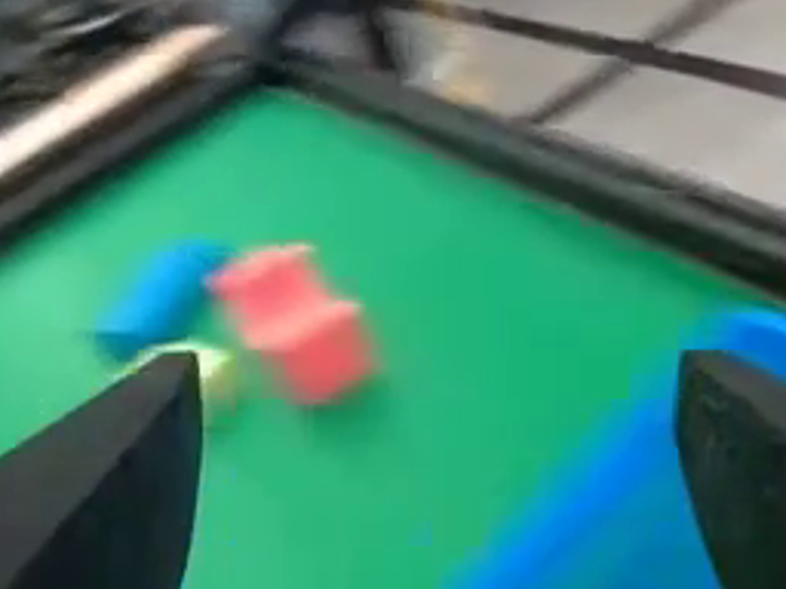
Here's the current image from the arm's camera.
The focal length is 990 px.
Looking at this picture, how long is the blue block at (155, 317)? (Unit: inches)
2.5 inches
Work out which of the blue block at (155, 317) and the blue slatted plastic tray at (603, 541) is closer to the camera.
the blue slatted plastic tray
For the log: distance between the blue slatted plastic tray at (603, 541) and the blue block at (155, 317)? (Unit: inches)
9.3 inches
